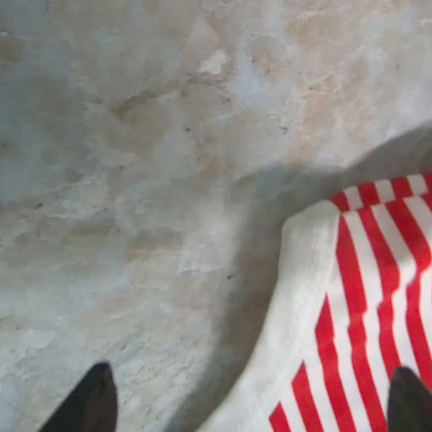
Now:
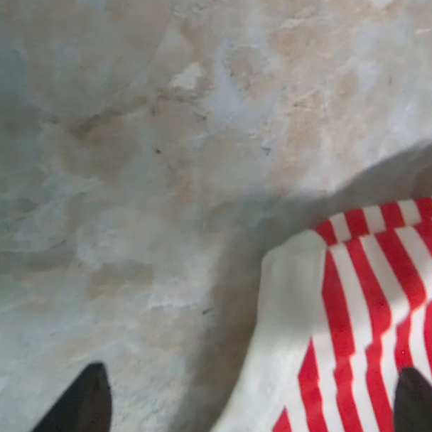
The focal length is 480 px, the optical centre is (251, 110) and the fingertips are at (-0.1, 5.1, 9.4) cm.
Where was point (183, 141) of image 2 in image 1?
[210, 121]
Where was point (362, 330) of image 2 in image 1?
[373, 291]
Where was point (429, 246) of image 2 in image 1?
out of view
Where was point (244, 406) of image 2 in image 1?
[266, 358]
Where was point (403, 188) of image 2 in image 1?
[412, 165]
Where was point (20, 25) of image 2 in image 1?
[69, 18]
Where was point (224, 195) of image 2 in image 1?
[246, 169]
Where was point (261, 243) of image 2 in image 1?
[280, 214]
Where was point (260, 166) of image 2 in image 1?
[279, 144]
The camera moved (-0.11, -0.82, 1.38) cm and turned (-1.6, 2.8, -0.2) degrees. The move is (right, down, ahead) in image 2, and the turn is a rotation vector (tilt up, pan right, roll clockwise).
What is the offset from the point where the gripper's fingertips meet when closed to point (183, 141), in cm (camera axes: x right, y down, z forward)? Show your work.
Match in image 1: (210, 121)
Lens distortion: small
Without the rotation = (210, 121) rotated by (1.6, -2.8, 0.2) degrees = (186, 107)
Shift in y = 107 - 141 = -34 px
Pixels from centre = 107 - 110 = -3 px
Depth = (focal length * move down - pixels from centre * move ahead) / shift = (480 * (-0.82) - (-3) * 1.38) / (-34) = (-393.6 - (-4.14)) / (-34) = -389.46 / (-34) = 11.5 cm
Right of the camera = (x - centre x) * depth / focal length = (183 - 251) * 11.5 / 480 = -1.6 cm
Down from the camera = (y - centre y) * depth / focal length = (141 - 110) * 11.5 / 480 = 0.7 cm
From the fingertips = (right, down, depth) - fingertips = (-1.6, 0.7, 11.5) - (-0.1, 5.1, 9.4) = (-1.5, -4.4, 2.1) cm
Between the fingers? no
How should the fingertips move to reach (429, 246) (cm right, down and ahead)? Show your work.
Match in image 1: out of view, so can't triangulate
Depth ≈ 12.4 cm
Right of the camera ≈ 4.6 cm
Down from the camera ≈ 3.3 cm
From the fingertips = (right, down, depth) - fingertips = (4.6, 3.3, 12.4) - (-0.1, 5.1, 9.4) = (4.7, -1.8, 3.0) cm
Between the fingers? no
